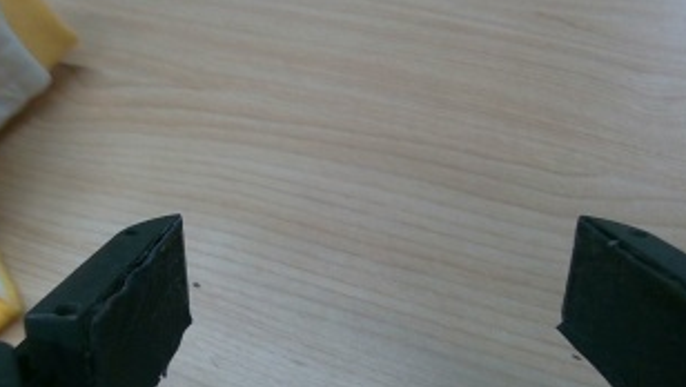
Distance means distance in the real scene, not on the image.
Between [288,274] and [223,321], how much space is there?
0.02 m

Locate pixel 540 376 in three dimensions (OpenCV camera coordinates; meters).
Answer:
(0.052, 0.049, 0.128)

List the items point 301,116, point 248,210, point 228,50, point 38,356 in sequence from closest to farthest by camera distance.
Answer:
point 38,356 → point 248,210 → point 301,116 → point 228,50

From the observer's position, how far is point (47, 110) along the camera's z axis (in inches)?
8.52

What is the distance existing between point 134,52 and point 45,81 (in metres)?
0.05

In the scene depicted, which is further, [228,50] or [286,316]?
[228,50]

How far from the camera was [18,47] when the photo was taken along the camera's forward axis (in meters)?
0.19

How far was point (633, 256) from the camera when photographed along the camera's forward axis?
0.259 ft

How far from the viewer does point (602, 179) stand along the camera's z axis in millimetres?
167

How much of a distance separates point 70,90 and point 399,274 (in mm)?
179

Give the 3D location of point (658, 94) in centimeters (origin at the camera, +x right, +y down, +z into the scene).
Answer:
(12.2, -3.8, 19.0)

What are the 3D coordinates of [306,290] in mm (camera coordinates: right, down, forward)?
(-11, 30, 149)

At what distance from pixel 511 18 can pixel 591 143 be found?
0.272ft

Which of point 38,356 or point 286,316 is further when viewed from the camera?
point 286,316

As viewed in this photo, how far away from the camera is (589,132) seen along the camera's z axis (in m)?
0.18

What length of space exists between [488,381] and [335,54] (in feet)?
0.51

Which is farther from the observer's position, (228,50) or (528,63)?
(228,50)

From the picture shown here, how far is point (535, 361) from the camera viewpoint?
130mm

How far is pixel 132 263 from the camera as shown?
7.6cm

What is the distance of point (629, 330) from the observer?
0.08m

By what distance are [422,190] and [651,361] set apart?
10.1 cm

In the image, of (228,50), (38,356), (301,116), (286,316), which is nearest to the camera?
(38,356)

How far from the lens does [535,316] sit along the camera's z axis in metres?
0.14
